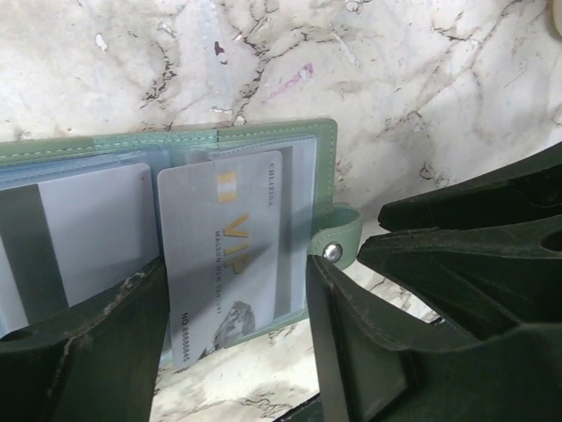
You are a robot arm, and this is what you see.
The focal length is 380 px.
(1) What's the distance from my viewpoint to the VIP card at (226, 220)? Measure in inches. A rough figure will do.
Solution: roughly 6 inches
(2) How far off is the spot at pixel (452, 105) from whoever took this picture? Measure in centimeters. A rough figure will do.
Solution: roughly 21 centimeters
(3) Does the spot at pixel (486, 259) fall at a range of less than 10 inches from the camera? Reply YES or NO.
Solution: YES
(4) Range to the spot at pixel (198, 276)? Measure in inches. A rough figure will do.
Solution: roughly 6 inches
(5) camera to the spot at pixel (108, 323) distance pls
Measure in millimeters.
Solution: roughly 80 millimeters
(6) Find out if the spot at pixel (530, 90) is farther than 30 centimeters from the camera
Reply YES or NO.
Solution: NO
